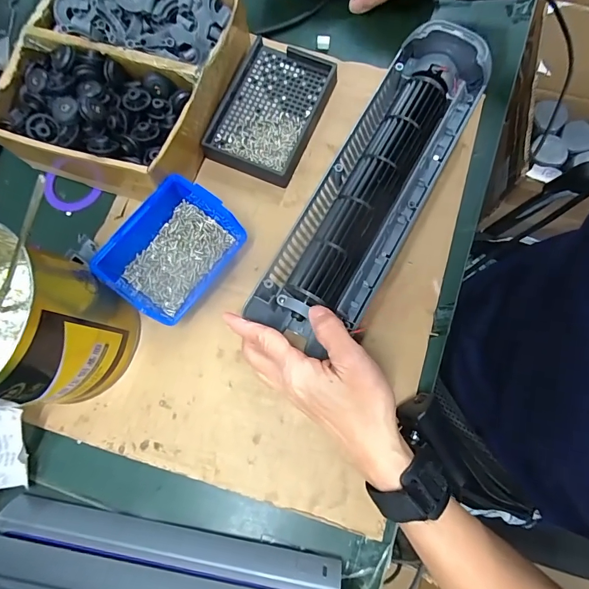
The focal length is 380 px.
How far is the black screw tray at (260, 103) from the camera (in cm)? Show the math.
Edges: (298, 49), (239, 171)
True size ≈ 13.8 cm
Size in pixels = √((298 − 239)² + (171 − 49)²) = 136 px
Depth = focal length × true size ÷ size in pixels = 380 × 13.8 ÷ 136 = 38.6 cm
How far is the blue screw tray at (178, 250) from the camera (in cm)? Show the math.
Edges: (220, 199), (125, 301)
True size ≈ 12.3 cm
Size in pixels = √((220 − 125)² + (301 − 199)²) = 139 px
Depth = focal length × true size ÷ size in pixels = 380 × 12.3 ÷ 139 = 33.6 cm
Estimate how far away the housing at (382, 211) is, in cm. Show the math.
Edges: (472, 30), (289, 335)
True size ≈ 31.5 cm
Size in pixels = √((472 − 289)² + (335 − 30)²) = 356 px
Depth = focal length × true size ÷ size in pixels = 380 × 31.5 ÷ 356 = 33.6 cm
